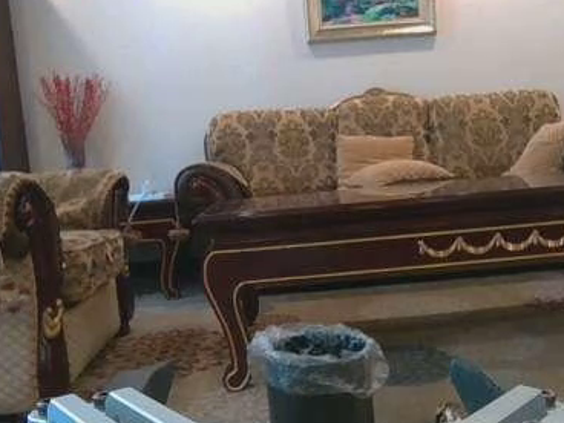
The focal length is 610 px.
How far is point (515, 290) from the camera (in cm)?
268.2
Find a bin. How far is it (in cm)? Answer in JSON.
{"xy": [316, 370], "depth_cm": 114.4}
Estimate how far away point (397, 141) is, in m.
3.46
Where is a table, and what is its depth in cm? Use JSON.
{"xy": [492, 239], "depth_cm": 172.5}
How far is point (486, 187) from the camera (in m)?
1.75
